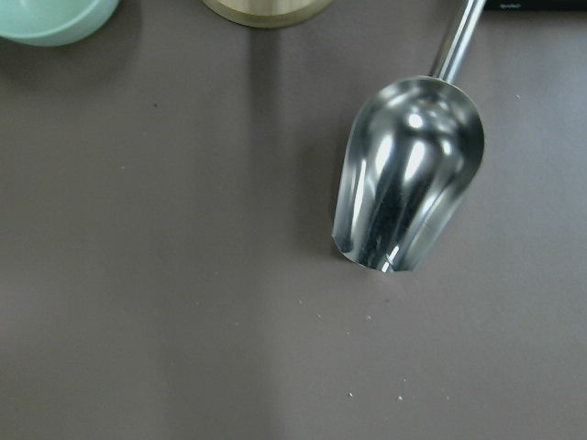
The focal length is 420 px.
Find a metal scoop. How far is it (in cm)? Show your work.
Location: (415, 148)
Edges: (366, 102), (479, 164)
Apparent span = sqrt((479 - 366)^2 + (164 - 102)^2) = 129 px
True span: about 9.6 cm
Distance from the camera = focal length * true span / apparent span = 420 * 9.6 / 129 = 31.3 cm
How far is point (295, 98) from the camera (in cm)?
35.2
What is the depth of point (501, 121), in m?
0.352
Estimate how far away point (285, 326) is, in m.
0.345
